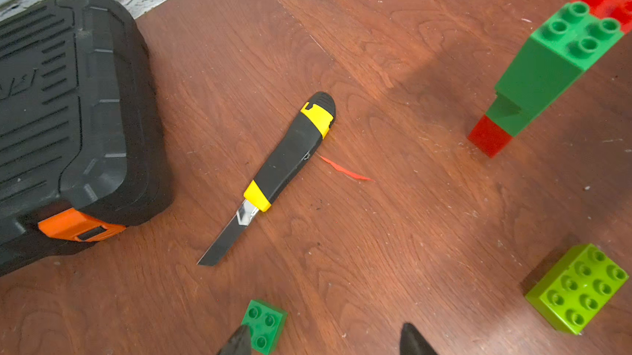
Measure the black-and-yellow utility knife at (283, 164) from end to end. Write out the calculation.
Actual size ≈ 20.4 cm
Endpoints: (217, 263), (330, 96)
Size in the image = √((330 - 217)² + (263 - 96)²) = 202 px
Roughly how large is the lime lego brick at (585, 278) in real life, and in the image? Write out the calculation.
Actual size ≈ 6.6 cm
Endpoints: (547, 319), (607, 257)
Size in the image = √((607 - 547)² + (319 - 257)²) = 86 px
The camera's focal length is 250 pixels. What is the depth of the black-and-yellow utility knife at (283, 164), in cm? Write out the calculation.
Depth = focal length · actual size / size in the image = 250 · 20.4 / 202 = 25.2 cm
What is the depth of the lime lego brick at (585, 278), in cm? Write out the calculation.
Depth = focal length · actual size / size in the image = 250 · 6.6 / 86 = 19.2 cm
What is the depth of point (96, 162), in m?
0.21
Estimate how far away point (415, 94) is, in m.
0.29
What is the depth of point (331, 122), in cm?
27.3
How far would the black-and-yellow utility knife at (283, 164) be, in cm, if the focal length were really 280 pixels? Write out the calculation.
Depth = focal length · actual size / size in the image = 280 · 20.4 / 202 = 28.3 cm
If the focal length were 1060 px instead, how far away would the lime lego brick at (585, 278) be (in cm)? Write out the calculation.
Depth = focal length · actual size / size in the image = 1060 · 6.6 / 86 = 81.3 cm
